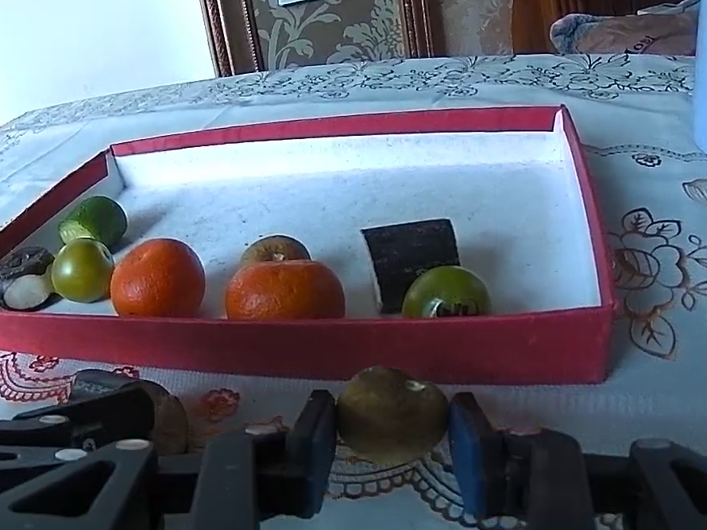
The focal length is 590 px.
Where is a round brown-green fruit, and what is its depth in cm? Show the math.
Location: (392, 418)
Endpoints: (372, 461), (408, 375)
Size in the image = √((408 − 372)² + (461 − 375)²) = 93 px
Physical size ≈ 2.3 cm
Depth = focal length × physical size ÷ size in the image = 590 × 2.3 ÷ 93 = 14.6 cm
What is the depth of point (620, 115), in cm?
41.0
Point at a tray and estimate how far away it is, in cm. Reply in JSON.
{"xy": [508, 174], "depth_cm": 33.3}
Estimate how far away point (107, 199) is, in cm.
32.2
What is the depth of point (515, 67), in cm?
56.1
